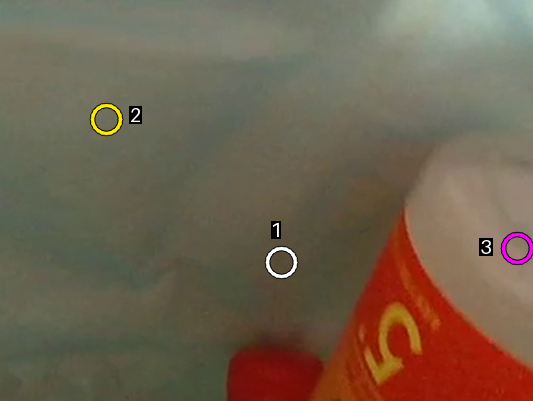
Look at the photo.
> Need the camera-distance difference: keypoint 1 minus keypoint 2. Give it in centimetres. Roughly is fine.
5
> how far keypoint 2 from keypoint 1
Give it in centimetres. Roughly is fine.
7
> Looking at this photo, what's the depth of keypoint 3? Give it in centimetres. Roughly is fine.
12
